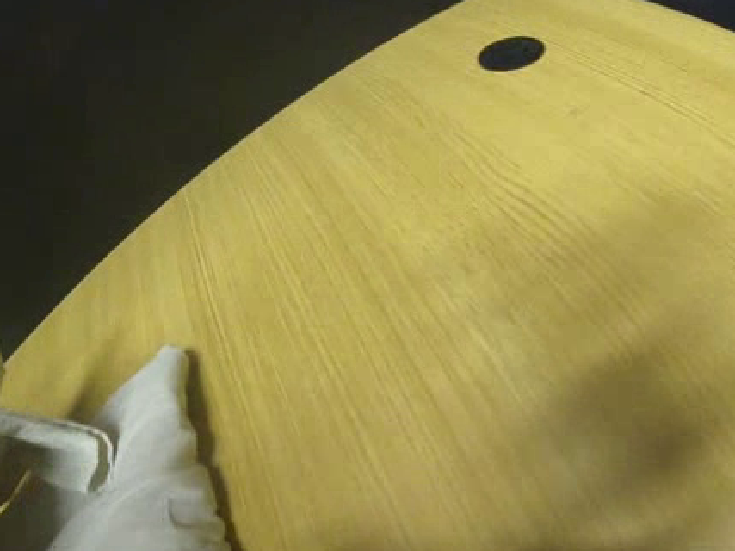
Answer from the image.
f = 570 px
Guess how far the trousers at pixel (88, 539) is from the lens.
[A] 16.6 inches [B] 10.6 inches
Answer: B
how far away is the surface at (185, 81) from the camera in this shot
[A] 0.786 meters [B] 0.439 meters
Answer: B
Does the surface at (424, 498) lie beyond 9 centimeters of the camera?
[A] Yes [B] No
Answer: A
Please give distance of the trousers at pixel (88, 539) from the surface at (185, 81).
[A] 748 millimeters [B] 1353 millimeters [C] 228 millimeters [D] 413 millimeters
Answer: D
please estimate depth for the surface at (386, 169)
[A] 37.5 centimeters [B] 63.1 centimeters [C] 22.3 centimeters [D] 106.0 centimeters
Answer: A
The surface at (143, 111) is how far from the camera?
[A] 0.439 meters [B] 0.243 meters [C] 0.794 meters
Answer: A
